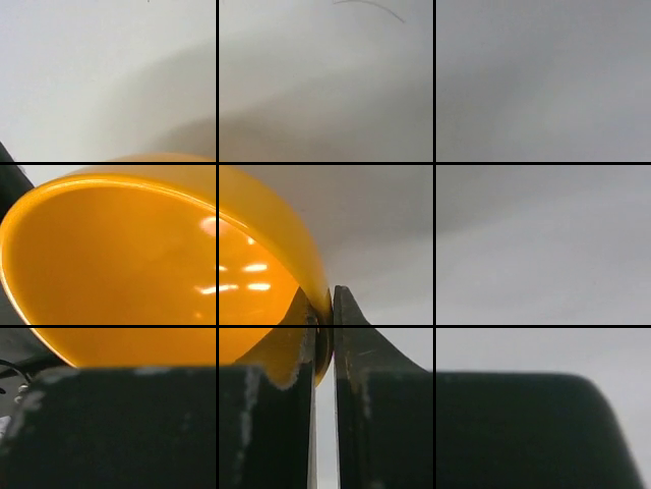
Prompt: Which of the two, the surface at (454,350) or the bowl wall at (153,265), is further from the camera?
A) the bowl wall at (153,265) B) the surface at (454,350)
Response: B) the surface at (454,350)

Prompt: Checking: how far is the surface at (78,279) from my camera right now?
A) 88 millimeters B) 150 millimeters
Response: B) 150 millimeters

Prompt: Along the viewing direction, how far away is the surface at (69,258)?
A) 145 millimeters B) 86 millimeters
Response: A) 145 millimeters

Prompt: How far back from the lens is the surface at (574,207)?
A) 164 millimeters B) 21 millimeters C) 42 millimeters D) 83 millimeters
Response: A) 164 millimeters

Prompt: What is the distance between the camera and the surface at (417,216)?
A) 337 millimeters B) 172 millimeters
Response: B) 172 millimeters

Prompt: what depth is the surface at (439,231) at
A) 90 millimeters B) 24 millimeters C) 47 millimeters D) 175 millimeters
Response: D) 175 millimeters

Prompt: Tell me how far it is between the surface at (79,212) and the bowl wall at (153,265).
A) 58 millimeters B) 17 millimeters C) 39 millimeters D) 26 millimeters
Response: C) 39 millimeters

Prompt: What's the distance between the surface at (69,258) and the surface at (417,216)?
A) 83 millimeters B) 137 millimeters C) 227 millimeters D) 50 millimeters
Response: B) 137 millimeters

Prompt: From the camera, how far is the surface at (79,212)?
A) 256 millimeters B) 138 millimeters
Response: B) 138 millimeters

